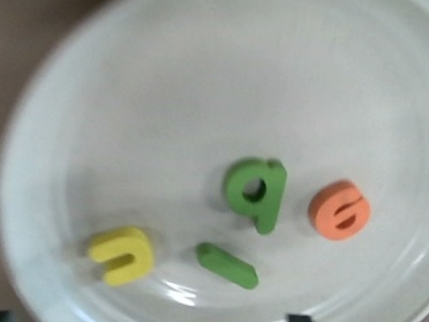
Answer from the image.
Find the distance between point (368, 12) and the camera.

18.8 cm

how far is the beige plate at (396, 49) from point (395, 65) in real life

0.7 cm

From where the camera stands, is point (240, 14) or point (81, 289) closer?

point (240, 14)

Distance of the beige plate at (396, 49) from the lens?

19.9 cm

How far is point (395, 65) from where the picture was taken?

20.4 cm

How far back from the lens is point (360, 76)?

20.7 cm

